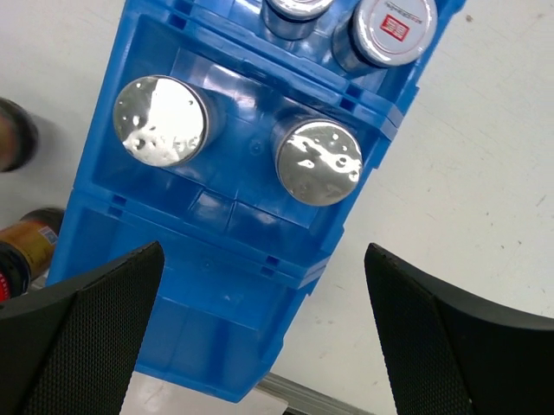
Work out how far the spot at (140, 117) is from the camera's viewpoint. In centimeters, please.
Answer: Looks like 21.2 centimeters.
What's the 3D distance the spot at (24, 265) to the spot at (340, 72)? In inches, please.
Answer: It comes to 13.8 inches.
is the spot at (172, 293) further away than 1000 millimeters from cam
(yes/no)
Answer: no
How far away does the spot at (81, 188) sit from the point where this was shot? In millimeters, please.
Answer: Maybe 266 millimeters.
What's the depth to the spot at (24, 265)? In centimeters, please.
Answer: It's roughly 29.4 centimeters from the lens.
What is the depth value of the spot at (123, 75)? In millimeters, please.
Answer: About 245 millimeters from the camera.
